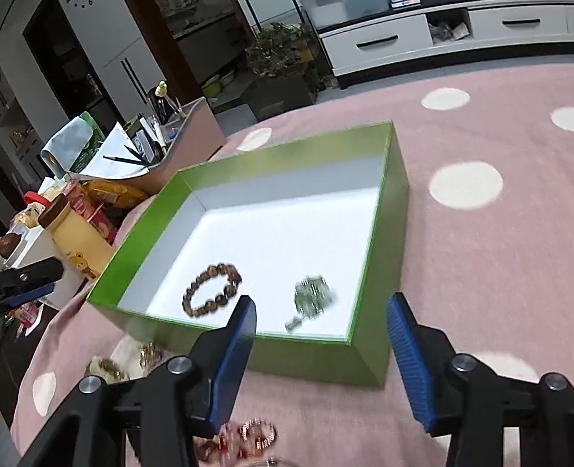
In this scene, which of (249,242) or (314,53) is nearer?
(249,242)

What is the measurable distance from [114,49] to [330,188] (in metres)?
2.949

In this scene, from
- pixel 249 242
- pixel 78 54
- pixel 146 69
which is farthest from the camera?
pixel 78 54

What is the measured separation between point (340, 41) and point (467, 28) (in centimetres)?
72.5

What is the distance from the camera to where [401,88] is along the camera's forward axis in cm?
45.0

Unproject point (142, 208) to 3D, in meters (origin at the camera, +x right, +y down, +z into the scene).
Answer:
(-0.246, -0.039, 0.511)

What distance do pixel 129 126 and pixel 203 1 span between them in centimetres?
377.9

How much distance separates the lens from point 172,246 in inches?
15.16

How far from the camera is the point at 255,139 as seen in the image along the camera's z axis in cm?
54.9

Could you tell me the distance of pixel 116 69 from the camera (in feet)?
7.895

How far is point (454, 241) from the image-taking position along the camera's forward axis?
23.4 cm

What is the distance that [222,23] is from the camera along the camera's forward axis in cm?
317.1

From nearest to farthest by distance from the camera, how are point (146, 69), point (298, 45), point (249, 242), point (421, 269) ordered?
point (421, 269) → point (249, 242) → point (298, 45) → point (146, 69)

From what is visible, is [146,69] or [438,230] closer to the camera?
[438,230]

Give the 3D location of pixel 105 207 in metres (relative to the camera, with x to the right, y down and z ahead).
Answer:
(-0.346, -0.044, 0.544)

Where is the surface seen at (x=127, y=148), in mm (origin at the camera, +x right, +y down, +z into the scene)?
(-310, -158, 554)

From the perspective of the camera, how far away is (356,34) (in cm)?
148.9

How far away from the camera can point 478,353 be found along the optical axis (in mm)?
167

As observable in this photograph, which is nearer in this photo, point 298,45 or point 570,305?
point 570,305

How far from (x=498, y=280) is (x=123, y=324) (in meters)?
0.326

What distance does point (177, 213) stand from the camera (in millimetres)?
394

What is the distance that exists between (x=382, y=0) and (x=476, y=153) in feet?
5.179

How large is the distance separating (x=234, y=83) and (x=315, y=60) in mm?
1729
